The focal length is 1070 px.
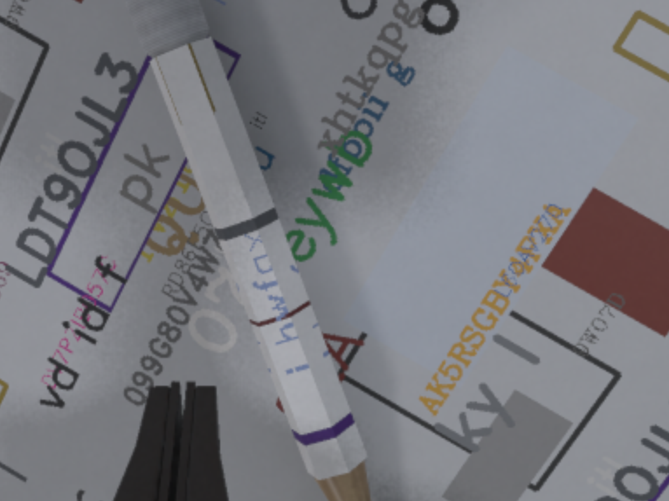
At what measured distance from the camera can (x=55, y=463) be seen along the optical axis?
162mm

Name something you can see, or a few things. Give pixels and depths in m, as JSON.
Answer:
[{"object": "pencil", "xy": [255, 248], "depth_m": 0.141}, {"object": "book", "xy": [441, 210], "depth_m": 0.145}]

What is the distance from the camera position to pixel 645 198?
0.462 ft

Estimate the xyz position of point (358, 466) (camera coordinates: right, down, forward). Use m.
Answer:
(0.003, 0.030, 0.148)

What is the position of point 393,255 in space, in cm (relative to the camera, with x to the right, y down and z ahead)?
(0.8, 0.1, 14.7)

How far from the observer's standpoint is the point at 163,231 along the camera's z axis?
15.1 cm

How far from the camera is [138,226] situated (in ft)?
0.50

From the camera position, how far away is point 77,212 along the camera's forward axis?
15.2cm

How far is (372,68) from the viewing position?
0.14 meters

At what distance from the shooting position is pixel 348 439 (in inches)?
5.80

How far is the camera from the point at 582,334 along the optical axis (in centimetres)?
14.6
